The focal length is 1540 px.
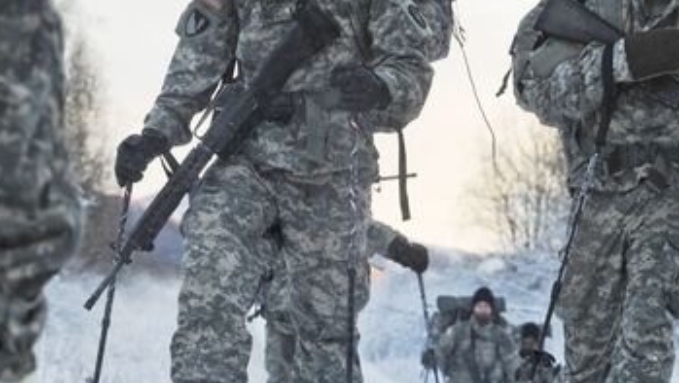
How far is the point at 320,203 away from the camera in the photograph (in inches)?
231

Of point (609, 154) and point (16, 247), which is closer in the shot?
point (16, 247)

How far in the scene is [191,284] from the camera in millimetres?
5503

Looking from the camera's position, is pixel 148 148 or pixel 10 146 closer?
pixel 10 146

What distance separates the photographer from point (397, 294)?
46588 millimetres

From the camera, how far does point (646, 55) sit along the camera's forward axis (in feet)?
17.3

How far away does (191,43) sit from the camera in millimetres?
5916

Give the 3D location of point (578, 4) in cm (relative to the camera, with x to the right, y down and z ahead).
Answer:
(88, -69, 571)

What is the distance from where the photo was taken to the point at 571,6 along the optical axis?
224 inches

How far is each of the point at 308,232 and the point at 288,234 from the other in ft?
0.25

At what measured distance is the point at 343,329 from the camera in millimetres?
6085

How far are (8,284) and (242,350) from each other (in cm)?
370

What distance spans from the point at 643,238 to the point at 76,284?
94.5 ft

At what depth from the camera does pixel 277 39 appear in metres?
5.76

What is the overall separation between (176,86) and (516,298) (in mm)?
28004

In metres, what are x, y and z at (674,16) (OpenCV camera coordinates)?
(1.23, -0.65, 5.71)

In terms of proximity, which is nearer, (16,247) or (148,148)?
(16,247)

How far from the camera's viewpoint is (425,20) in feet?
19.6

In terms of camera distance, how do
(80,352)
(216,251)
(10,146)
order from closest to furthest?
(10,146) → (216,251) → (80,352)

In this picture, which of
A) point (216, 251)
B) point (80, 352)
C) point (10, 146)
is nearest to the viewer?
point (10, 146)

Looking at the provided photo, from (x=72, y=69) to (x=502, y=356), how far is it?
25.5 m

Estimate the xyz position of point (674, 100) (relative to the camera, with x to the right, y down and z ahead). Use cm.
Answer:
(120, -33, 558)

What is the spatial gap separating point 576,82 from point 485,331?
33.8 ft
